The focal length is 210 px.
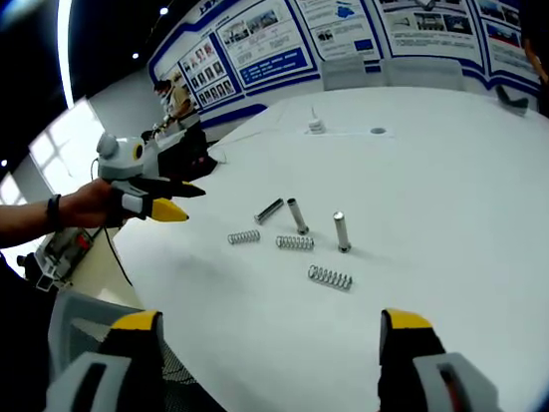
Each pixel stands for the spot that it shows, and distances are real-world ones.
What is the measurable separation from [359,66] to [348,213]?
1.868 metres

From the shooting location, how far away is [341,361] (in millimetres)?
146

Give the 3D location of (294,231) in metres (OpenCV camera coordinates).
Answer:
(0.029, 0.037, 0.302)

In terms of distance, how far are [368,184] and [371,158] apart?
0.281ft

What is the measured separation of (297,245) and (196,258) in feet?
0.582

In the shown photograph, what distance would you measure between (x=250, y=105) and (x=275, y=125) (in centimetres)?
236.4

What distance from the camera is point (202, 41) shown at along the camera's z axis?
7.443ft

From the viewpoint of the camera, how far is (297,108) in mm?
877

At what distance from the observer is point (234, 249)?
0.318 meters

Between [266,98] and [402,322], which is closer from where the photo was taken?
[402,322]

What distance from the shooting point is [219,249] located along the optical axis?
0.330 metres

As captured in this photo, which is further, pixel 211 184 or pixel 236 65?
pixel 236 65

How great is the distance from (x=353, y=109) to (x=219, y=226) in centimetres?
59.0

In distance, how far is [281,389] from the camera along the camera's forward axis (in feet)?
0.462

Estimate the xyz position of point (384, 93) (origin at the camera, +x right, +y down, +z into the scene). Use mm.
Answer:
(464, -484, 712)

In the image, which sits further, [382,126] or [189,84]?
[189,84]

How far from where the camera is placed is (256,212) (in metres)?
0.372

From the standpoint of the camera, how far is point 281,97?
2.437m

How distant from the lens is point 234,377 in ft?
0.531

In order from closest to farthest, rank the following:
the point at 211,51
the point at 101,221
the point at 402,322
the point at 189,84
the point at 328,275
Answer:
the point at 402,322 < the point at 328,275 < the point at 101,221 < the point at 211,51 < the point at 189,84

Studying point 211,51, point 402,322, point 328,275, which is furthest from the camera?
point 211,51

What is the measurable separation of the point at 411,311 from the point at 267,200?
30.0 centimetres

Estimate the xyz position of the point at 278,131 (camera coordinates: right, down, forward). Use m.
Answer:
(0.014, -0.258, 0.691)
